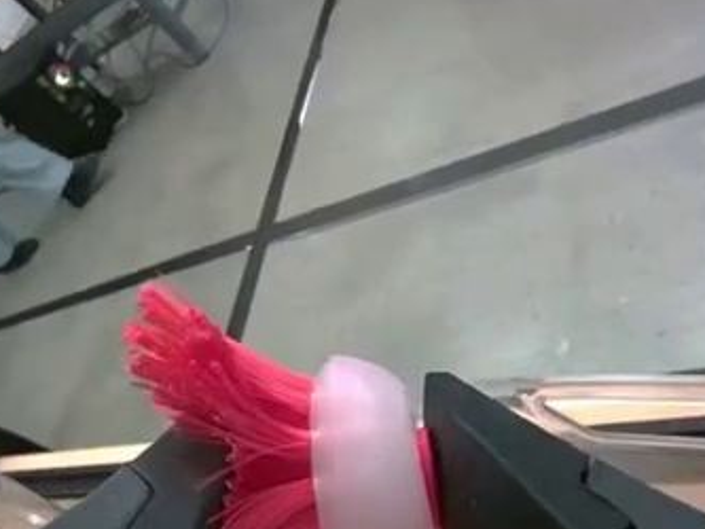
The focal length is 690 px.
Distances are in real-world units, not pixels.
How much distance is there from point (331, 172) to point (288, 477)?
179.8 centimetres

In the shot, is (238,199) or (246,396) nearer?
(246,396)

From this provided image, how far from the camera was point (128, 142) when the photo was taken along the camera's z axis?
2.675 m

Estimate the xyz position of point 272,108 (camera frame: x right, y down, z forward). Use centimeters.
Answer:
(-26.1, -49.6, 220.7)

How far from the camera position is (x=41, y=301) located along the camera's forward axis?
2359 millimetres

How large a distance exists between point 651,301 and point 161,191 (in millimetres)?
1631

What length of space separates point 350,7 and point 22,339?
1576 mm

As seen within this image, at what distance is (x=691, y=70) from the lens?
1.428 m

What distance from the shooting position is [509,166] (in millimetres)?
1541

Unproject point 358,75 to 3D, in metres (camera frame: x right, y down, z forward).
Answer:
(0.013, -0.551, 2.041)

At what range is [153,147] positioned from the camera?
8.271 feet

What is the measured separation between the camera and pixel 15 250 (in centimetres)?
266.0

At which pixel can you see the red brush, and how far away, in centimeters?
[291, 481], 9.5 centimeters

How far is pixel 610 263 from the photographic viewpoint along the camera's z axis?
4.218 ft

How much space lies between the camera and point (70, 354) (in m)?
2.068

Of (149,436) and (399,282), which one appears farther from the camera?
(149,436)

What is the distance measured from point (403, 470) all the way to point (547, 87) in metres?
1.634

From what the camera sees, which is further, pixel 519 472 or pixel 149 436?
pixel 149 436
